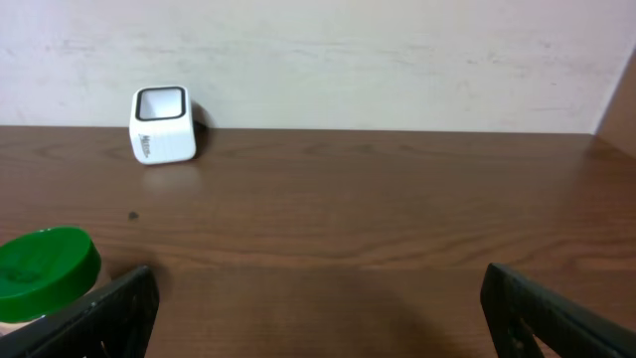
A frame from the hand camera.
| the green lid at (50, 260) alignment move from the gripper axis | Left by 17.5 cm, down by 6.5 cm. |
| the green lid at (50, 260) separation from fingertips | 20.9 cm. |
